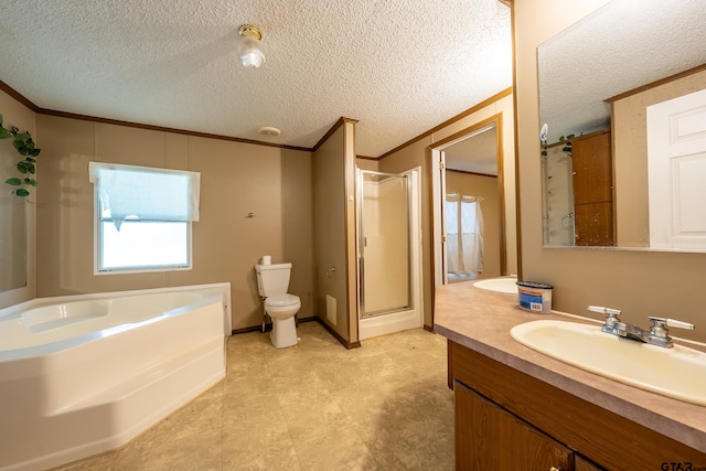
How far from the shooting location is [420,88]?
1935 millimetres

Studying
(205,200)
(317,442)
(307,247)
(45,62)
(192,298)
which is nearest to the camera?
(317,442)

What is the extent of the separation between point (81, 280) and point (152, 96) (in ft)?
5.95

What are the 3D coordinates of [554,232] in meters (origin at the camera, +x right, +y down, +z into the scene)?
(0.84, -0.01, 1.02)

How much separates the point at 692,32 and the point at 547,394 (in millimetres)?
1127

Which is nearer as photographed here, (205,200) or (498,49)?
(498,49)

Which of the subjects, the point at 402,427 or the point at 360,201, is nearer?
the point at 402,427

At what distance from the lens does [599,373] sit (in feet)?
1.87

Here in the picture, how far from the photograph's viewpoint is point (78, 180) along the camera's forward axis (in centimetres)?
228

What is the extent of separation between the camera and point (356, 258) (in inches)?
95.8

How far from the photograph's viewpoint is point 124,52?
151 cm

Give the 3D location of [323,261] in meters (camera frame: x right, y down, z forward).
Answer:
(-0.35, 0.32, 2.97)

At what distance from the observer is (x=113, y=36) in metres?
1.40

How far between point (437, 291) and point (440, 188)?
1611mm

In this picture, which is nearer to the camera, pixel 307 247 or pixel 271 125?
pixel 271 125

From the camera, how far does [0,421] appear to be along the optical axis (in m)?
1.13

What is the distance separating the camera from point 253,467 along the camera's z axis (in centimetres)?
118

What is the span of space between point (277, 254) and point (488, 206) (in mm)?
3786

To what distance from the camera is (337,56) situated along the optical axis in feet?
5.18

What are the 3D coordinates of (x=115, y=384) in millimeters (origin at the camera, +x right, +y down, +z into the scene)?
(-1376, 862, 1421)

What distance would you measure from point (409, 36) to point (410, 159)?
1.63m

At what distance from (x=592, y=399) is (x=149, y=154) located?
11.4ft

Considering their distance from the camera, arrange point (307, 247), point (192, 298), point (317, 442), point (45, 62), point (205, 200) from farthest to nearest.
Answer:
point (307, 247) > point (205, 200) > point (192, 298) > point (45, 62) > point (317, 442)
